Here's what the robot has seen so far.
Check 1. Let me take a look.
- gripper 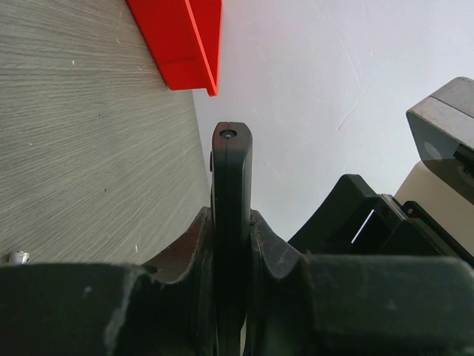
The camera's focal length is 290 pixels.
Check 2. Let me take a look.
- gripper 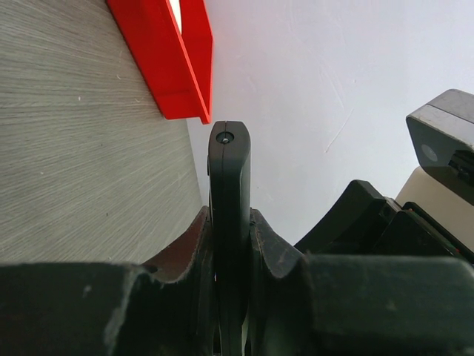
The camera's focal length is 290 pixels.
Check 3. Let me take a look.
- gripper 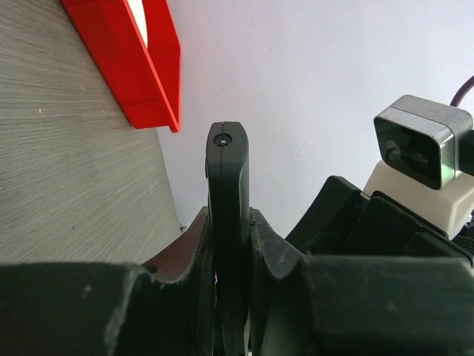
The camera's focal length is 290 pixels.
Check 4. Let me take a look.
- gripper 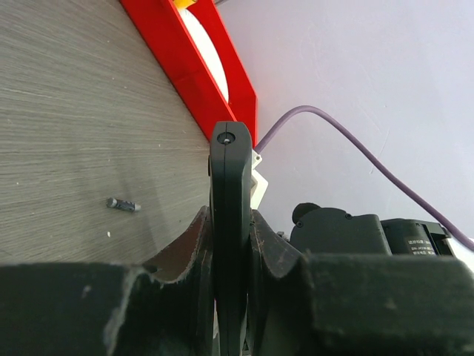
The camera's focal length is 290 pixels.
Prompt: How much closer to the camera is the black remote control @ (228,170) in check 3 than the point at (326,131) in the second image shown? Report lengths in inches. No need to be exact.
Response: 23 in

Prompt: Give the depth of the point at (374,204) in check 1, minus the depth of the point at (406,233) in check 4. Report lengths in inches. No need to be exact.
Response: -4 in

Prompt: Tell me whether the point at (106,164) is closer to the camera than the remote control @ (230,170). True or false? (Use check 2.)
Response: false

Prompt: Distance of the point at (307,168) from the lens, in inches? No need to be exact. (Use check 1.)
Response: 27 in

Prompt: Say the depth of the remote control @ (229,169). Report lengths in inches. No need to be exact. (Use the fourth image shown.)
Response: 3 in

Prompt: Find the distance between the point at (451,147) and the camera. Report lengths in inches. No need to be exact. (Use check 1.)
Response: 4 in

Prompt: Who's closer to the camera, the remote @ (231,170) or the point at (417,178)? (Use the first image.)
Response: the remote @ (231,170)

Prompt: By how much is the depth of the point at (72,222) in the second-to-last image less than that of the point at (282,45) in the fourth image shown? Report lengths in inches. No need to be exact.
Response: 19 in

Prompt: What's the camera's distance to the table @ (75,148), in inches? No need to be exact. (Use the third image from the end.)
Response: 10 in

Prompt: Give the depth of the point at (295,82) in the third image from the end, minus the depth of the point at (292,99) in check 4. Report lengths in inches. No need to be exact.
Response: -5 in

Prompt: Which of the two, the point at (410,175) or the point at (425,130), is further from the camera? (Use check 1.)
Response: the point at (410,175)

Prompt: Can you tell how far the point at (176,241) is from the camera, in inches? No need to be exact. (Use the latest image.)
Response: 4 in

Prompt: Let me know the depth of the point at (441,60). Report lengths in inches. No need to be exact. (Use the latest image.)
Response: 26 in

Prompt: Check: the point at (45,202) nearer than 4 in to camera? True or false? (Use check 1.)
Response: false

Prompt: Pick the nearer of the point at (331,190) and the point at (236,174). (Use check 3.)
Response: the point at (236,174)

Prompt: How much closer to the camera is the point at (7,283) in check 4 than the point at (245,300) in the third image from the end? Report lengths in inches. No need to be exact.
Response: 3 in

